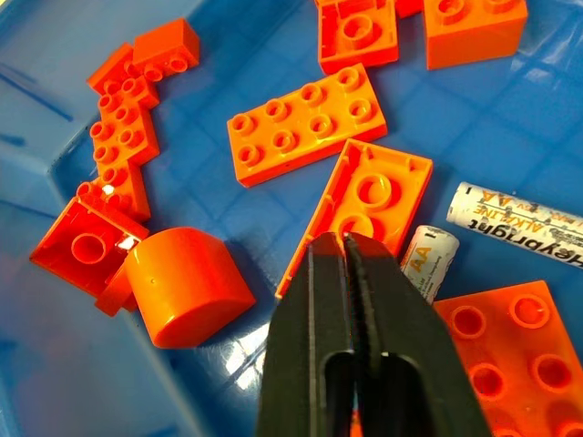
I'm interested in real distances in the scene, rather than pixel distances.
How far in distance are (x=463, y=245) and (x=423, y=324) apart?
6.5cm

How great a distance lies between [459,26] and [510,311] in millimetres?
98

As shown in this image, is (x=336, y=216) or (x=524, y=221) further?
(x=336, y=216)

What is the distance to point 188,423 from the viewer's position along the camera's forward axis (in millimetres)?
122

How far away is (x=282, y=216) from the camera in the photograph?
142 millimetres

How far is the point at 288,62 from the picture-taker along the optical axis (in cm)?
17.0

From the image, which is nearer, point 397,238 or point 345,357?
point 345,357

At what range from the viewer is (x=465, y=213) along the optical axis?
0.367ft

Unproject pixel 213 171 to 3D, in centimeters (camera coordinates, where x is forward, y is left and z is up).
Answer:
(16.1, 3.3, 2.1)

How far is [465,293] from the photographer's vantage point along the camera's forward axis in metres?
0.11

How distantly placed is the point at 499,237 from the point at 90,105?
0.21m

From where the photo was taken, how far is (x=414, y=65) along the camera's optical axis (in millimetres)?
146

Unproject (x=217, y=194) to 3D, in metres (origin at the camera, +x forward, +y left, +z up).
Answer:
(0.156, 0.031, 0.010)

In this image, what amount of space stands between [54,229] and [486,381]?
15.1cm

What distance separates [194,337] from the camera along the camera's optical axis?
12.6cm

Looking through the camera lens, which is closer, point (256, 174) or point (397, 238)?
point (397, 238)

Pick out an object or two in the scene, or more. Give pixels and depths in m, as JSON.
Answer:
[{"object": "short silver-grey AA battery", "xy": [428, 259], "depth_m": 0.111}, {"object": "flat orange plastic block", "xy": [364, 205], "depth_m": 0.122}]

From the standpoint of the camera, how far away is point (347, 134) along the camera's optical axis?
136 mm
